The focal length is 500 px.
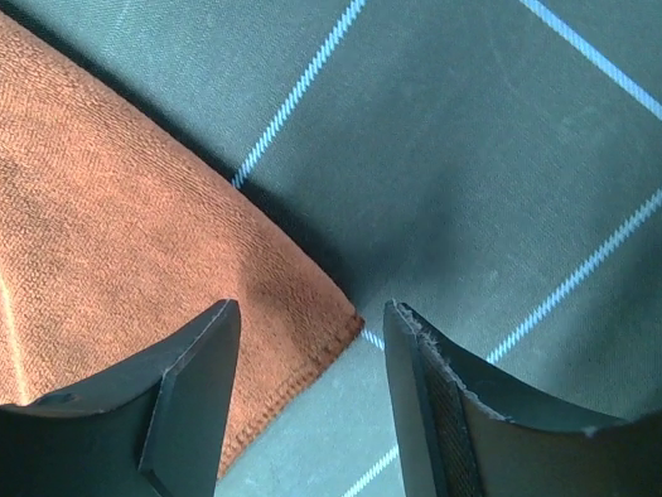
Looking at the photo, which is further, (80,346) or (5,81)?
(80,346)

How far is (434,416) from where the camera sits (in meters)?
0.090

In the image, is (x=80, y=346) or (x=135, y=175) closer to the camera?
(x=135, y=175)

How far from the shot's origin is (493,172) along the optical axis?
5.91 inches

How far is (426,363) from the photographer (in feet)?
0.320

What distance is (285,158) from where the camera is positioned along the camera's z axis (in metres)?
0.154

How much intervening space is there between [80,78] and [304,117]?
0.066 metres

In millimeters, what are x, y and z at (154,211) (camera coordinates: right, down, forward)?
(-56, -12, 154)

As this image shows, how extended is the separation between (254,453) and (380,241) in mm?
101

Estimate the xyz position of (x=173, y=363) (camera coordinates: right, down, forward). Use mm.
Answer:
(-29, 21, 90)

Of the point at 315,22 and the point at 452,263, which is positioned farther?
the point at 452,263

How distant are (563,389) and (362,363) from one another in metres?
0.070

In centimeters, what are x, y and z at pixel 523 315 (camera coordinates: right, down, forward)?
(6.4, 2.2, 16.5)

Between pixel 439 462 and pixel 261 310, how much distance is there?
0.294 ft

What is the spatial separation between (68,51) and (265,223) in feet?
0.262

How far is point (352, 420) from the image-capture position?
18.4 cm

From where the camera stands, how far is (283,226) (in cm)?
16.1

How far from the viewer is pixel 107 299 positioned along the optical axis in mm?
165

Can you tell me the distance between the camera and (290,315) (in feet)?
0.527

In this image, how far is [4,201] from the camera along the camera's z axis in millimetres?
154

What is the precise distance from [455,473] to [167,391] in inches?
1.86
